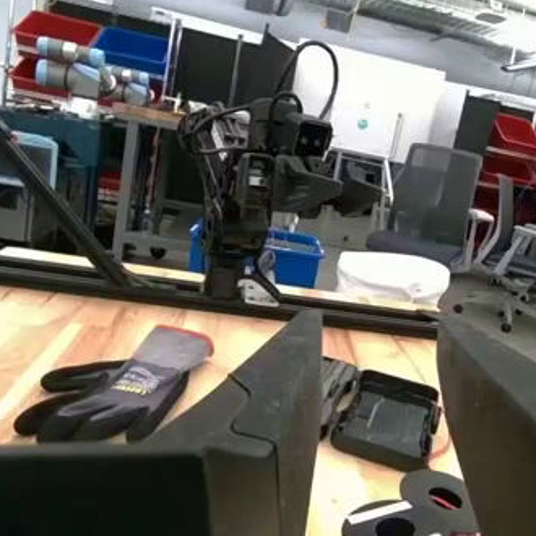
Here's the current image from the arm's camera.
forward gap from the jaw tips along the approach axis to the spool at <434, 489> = 21.0 cm
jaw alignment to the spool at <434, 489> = Right 6.4 cm and down 25.4 cm
